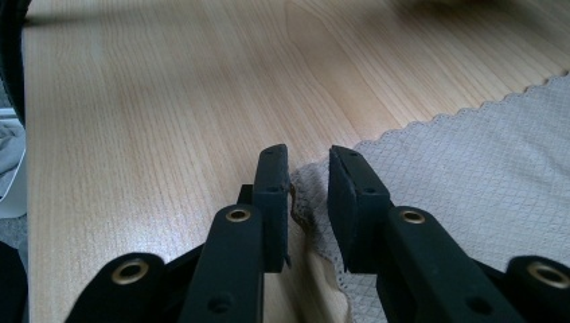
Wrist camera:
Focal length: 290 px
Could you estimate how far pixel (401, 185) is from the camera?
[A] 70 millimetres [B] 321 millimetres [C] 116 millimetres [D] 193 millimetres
C
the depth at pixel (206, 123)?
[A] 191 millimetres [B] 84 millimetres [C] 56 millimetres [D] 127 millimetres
D
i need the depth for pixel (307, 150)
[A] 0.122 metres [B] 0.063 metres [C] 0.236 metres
A
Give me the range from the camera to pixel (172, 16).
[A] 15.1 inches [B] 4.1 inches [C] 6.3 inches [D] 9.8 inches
C
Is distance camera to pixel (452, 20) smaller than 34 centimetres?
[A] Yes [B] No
A
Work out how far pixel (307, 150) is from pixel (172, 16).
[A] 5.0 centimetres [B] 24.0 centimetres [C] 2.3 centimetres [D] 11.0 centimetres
D
